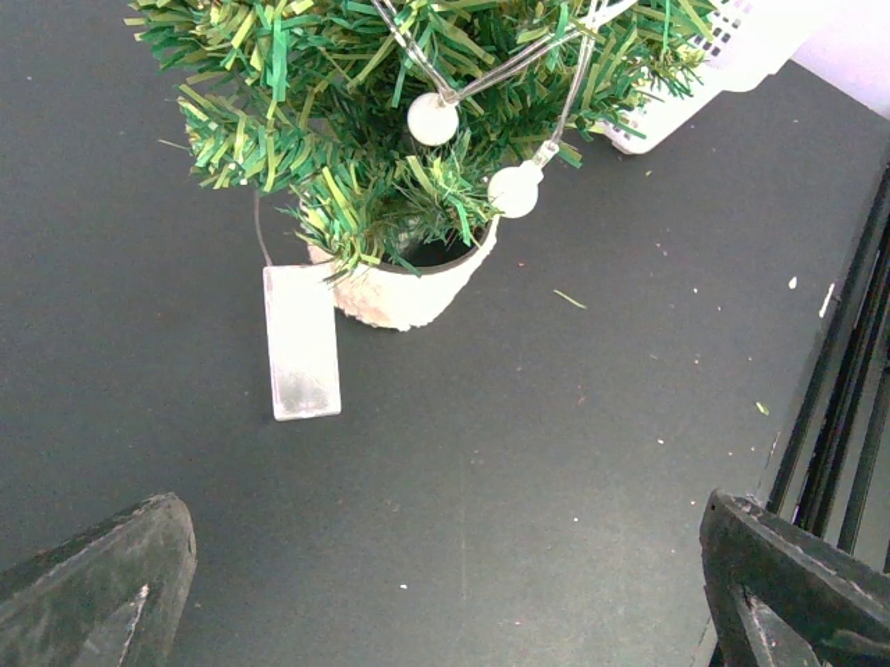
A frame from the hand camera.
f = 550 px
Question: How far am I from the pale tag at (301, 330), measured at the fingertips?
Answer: 0.199 meters away.

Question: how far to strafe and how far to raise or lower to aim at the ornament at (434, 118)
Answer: Shift 0.006 meters left and 0.060 meters up.

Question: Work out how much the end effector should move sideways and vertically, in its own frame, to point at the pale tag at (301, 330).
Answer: It's 0.077 meters left and 0.045 meters down in the gripper's frame.

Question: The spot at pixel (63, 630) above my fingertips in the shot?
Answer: No.

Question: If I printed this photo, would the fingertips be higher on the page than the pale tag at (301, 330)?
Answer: No.

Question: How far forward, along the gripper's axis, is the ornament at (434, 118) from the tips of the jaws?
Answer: About 0.095 meters along the axis.

